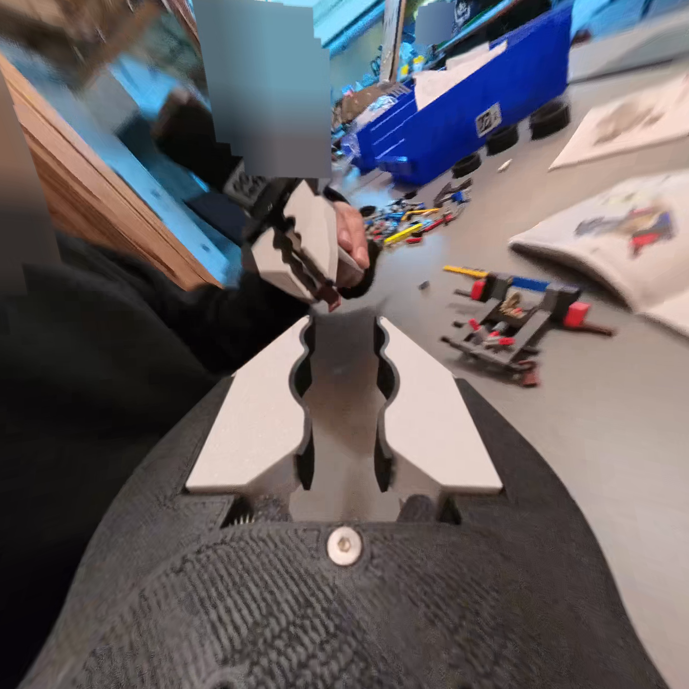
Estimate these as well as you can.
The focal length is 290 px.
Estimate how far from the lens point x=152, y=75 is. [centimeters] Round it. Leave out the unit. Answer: 446
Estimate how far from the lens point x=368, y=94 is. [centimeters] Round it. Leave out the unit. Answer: 150
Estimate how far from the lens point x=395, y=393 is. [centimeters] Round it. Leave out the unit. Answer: 9
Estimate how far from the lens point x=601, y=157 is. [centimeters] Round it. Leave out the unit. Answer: 29
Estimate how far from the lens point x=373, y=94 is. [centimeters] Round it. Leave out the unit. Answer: 149
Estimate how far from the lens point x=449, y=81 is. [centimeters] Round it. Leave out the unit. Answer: 58
